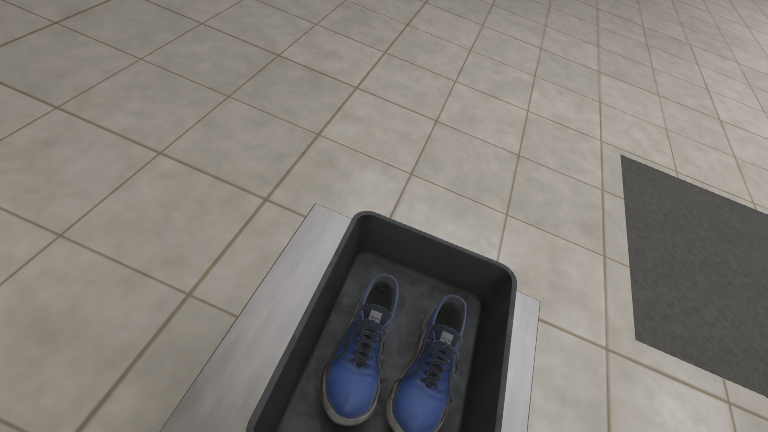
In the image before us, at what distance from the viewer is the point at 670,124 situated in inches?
141.71

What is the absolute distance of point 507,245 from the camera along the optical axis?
224.7 cm

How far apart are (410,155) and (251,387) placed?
194.6 cm

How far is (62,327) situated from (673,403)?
2526 millimetres

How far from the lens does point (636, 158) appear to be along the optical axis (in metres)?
3.12

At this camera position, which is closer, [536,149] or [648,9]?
[536,149]

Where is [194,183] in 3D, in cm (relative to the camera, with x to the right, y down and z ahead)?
(-93.0, -15.9, 203.3)

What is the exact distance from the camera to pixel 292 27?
318.7 centimetres

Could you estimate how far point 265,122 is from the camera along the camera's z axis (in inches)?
95.72

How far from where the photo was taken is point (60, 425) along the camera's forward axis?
1312mm

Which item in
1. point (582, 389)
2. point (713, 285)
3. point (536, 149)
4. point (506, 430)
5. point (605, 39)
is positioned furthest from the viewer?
point (605, 39)

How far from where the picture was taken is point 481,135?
2.85 meters

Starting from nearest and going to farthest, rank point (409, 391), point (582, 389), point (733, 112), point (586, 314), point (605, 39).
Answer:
point (409, 391) → point (582, 389) → point (586, 314) → point (733, 112) → point (605, 39)

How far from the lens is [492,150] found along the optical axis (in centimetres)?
276.6

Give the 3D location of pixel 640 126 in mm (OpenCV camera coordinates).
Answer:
(2136, -745, 3452)

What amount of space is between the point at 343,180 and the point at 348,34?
1632 mm

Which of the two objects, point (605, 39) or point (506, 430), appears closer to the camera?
point (506, 430)

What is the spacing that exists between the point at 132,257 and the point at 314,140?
44.64 inches

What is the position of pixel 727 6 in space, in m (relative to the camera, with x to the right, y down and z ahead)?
(5.567, -3.395, 6.717)

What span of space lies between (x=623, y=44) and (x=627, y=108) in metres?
1.45

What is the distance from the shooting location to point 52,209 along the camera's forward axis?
177.5 cm

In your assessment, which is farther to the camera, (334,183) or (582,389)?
(334,183)

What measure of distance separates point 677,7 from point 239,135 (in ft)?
22.21
